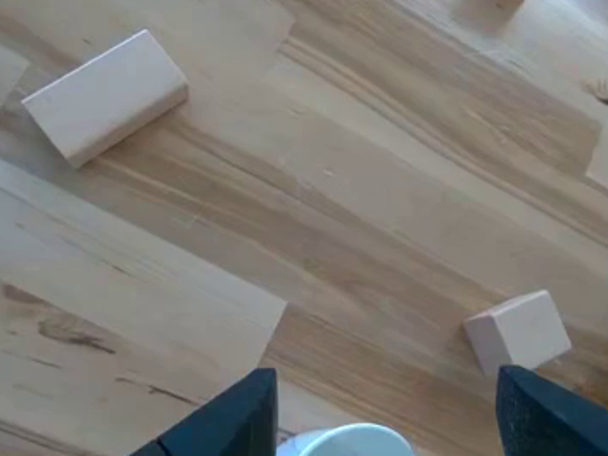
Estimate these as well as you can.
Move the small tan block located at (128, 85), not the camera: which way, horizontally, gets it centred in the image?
right

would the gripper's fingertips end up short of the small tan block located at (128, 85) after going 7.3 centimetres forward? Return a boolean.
true

